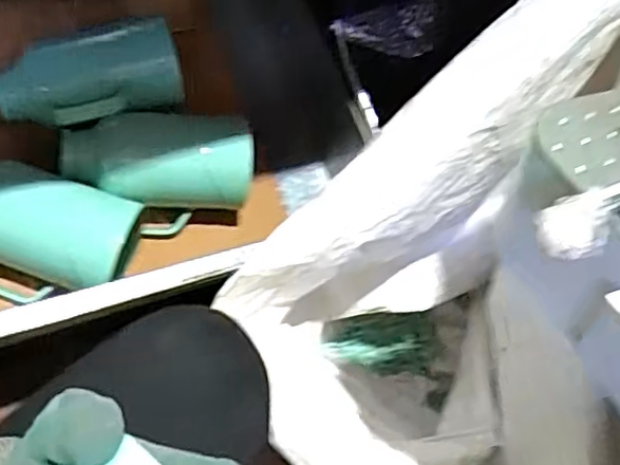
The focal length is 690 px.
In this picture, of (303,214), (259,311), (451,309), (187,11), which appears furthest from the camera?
(451,309)

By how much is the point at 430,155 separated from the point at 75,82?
0.50m

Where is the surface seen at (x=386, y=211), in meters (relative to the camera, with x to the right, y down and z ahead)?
(0.087, -0.024, 0.801)

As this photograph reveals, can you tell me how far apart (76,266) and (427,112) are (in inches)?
18.21

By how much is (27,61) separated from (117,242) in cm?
30.5

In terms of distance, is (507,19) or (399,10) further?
(399,10)

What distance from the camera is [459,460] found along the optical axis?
2.982 feet

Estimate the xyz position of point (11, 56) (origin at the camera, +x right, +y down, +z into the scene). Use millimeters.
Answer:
(-434, -255, 988)

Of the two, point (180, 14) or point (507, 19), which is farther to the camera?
point (180, 14)

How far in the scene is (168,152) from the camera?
0.91 meters

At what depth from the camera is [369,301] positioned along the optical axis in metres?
1.07

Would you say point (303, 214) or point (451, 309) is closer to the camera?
point (303, 214)

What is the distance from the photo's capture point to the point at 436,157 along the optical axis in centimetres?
80.2

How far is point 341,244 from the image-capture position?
0.79 meters

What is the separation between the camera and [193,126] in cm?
92.7

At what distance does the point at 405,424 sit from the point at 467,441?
148 mm

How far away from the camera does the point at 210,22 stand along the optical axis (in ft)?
3.54

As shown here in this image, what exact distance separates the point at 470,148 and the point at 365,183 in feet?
0.42

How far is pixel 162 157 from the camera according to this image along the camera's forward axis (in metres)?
0.90

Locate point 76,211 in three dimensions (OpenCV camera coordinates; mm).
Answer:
(-286, -25, 839)

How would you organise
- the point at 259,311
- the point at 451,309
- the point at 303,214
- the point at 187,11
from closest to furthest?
the point at 303,214 → the point at 259,311 → the point at 187,11 → the point at 451,309

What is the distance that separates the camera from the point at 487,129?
0.81 meters

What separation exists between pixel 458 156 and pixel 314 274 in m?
0.21
